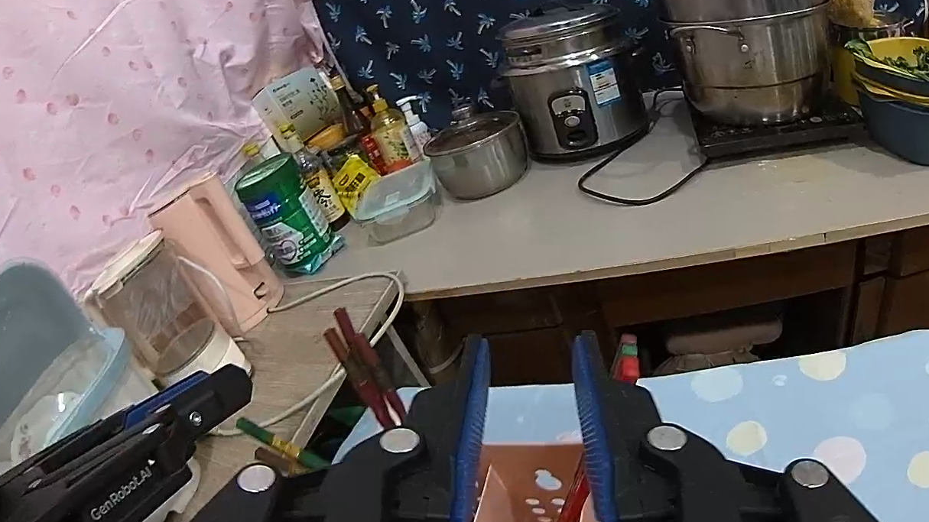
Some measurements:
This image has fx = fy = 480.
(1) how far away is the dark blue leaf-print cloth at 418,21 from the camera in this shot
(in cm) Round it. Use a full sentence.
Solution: Looking through the camera, the dark blue leaf-print cloth at 418,21 is about 105 cm away.
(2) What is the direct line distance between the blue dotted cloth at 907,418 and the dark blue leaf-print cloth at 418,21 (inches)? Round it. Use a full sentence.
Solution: In the real scene, the blue dotted cloth at 907,418 and the dark blue leaf-print cloth at 418,21 are separated by 46 in, point to point.
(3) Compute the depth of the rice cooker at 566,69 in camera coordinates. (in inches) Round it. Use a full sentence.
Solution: Along the camera's viewing axis, the rice cooker at 566,69 is 30 in out.
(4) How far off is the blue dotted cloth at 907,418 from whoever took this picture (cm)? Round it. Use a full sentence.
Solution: The depth of the blue dotted cloth at 907,418 is 28 cm.
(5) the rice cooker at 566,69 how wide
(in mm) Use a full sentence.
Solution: Side to side, the width of the rice cooker at 566,69 is about 232 mm.
